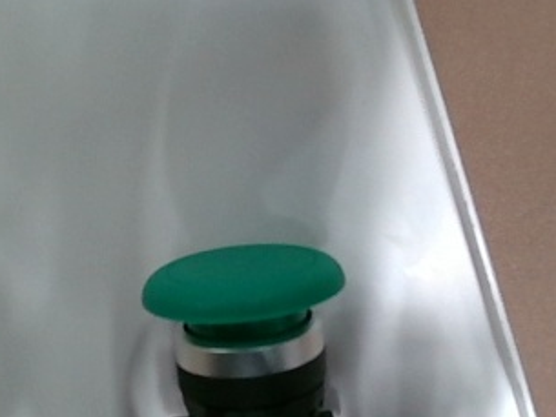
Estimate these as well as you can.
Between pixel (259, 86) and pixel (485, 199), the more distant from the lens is pixel (485, 199).
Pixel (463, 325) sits 16.2 cm from the camera.
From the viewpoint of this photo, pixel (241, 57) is 15.6 cm away.
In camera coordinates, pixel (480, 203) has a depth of 22.3 cm.
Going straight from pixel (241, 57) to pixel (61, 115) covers 4.2 cm.
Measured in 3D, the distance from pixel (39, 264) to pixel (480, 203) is 13.4 cm.
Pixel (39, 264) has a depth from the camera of 16.5 cm.
